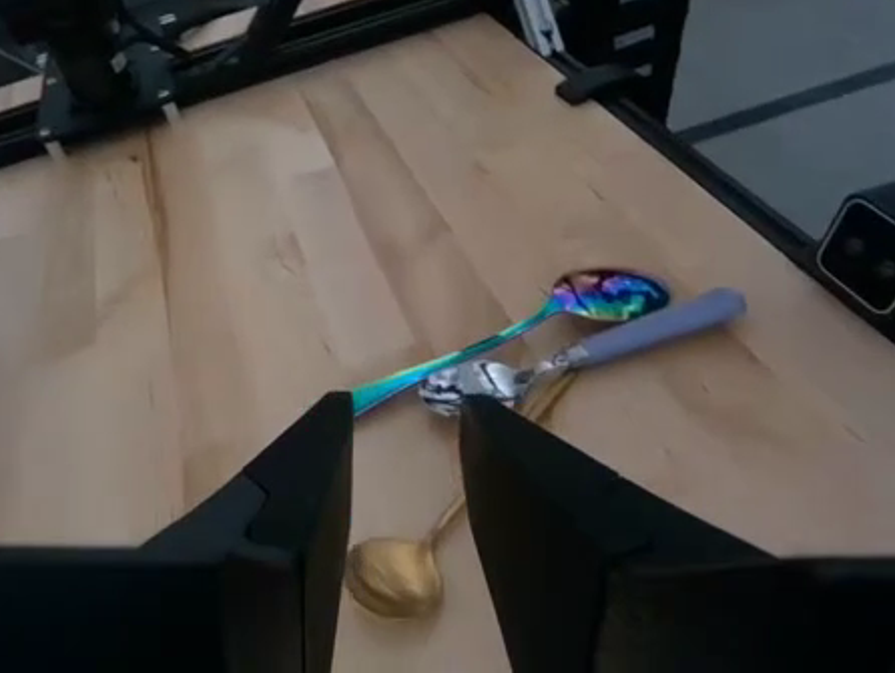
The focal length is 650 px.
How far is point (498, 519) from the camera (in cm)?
8.6
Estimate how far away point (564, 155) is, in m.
0.443
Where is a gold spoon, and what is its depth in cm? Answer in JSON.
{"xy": [390, 565], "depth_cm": 25.7}
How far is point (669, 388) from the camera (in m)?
0.306
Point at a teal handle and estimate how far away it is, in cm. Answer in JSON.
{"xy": [374, 392], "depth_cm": 32.3}
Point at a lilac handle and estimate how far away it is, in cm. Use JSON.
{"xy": [717, 308], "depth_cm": 31.6}
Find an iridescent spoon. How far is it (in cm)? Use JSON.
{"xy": [605, 294], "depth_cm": 33.4}
